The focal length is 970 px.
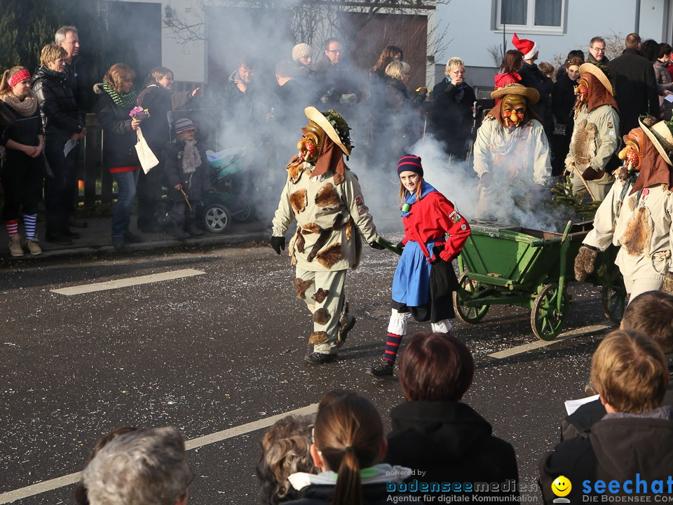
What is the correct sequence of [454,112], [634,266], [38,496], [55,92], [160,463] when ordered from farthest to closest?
[454,112], [55,92], [634,266], [38,496], [160,463]

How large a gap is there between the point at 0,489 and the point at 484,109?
32.9 feet

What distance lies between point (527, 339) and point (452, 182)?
2.31 meters

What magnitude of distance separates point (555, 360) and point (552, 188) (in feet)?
6.61

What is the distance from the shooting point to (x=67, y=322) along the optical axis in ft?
25.5

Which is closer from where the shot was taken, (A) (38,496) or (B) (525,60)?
(A) (38,496)

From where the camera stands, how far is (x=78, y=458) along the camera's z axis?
5.21 metres

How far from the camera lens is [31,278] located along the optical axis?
9.24 metres

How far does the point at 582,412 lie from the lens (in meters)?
3.51

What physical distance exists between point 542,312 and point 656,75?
8629 mm

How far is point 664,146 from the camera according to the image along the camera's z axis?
6.54 metres

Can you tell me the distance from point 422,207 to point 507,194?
7.17ft

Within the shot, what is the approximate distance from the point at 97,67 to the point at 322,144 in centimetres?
734

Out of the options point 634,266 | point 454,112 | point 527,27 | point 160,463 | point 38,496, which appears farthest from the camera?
point 527,27

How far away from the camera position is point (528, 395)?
6306 mm

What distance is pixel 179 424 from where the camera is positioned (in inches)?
225

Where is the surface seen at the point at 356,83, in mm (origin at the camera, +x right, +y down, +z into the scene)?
(261, -2202, 12625)

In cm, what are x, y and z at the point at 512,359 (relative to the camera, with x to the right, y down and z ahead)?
(129, 78, 708)

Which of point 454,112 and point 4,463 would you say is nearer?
point 4,463

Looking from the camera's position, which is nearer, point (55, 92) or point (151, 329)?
point (151, 329)

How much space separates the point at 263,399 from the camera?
20.3 feet

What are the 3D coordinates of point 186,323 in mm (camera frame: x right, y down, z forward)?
(-1213, 574, 7796)

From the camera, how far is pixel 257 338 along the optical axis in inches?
294
